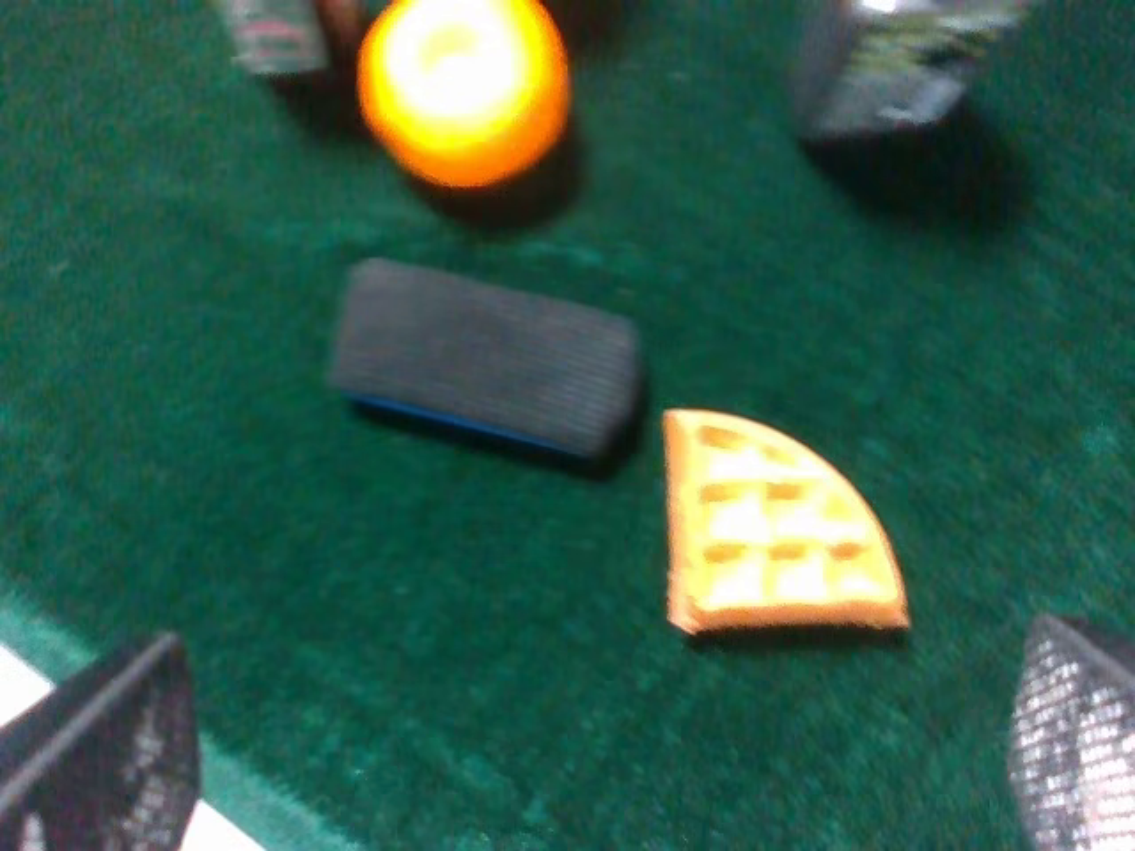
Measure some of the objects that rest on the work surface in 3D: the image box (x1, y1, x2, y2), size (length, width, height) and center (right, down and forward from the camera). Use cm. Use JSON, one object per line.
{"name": "toy waffle wedge", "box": [663, 410, 910, 635], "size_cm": [8.6, 8.1, 3.7], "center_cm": [8.2, 3.7, 41.5]}

